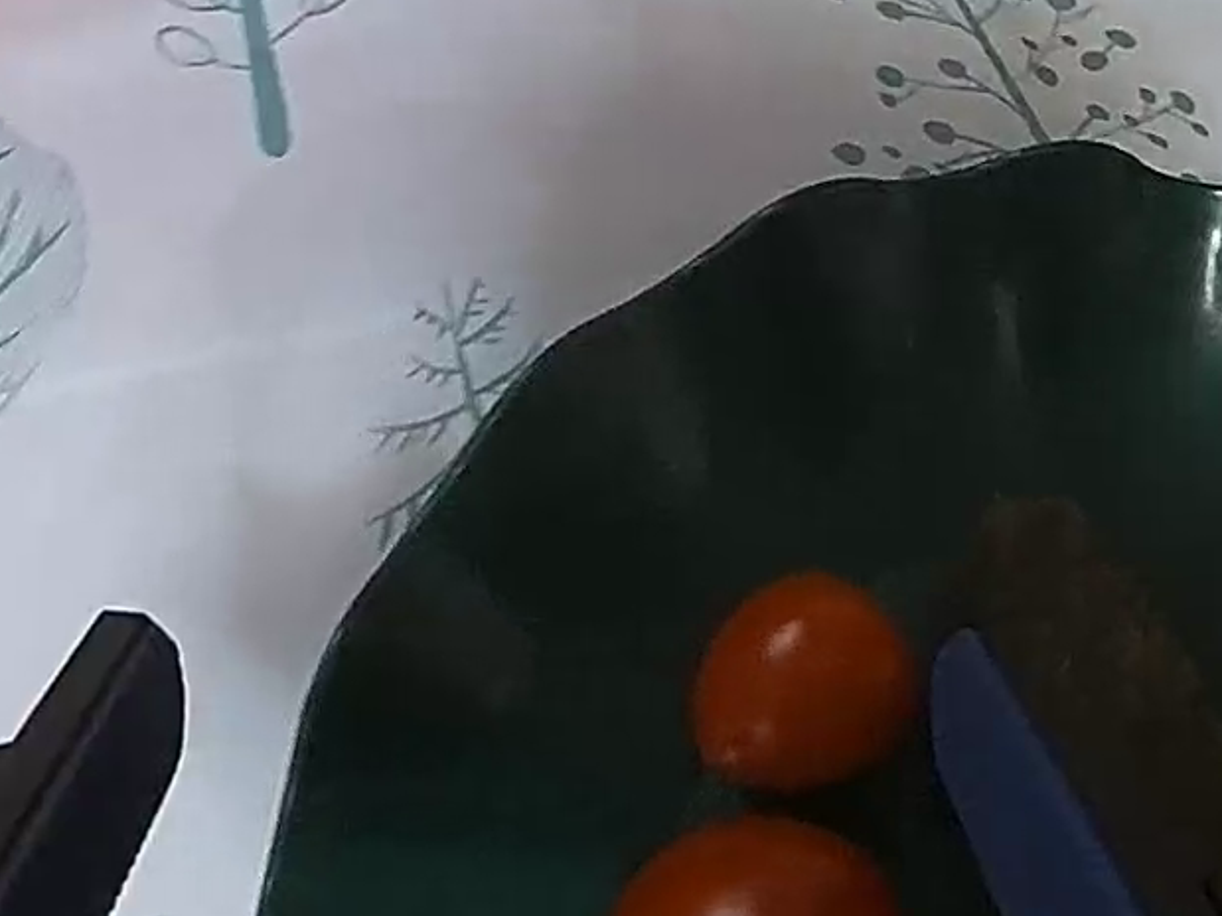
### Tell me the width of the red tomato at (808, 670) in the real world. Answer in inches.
1.1 in

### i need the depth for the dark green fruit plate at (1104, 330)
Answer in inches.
6.9 in

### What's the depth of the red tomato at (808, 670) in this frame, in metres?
0.143 m

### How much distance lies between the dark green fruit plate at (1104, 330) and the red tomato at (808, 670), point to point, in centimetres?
7.6 cm

